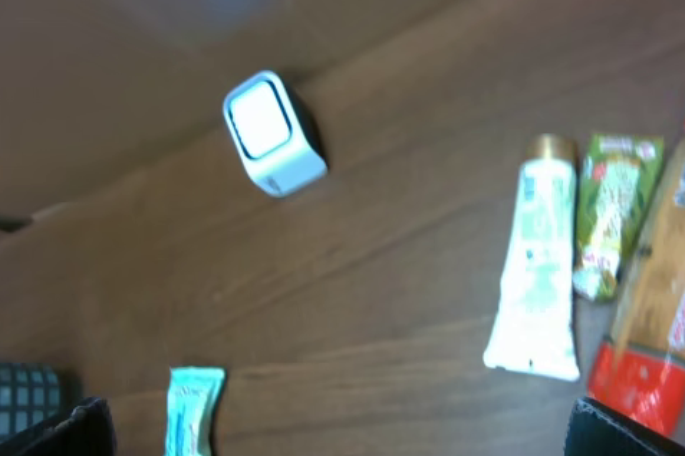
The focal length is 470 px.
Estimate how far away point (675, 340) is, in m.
0.33
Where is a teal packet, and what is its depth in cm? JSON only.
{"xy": [196, 382], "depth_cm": 57.9}
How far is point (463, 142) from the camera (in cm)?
50.6
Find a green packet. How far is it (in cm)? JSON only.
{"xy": [621, 168], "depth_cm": 37.6}
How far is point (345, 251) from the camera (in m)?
0.55
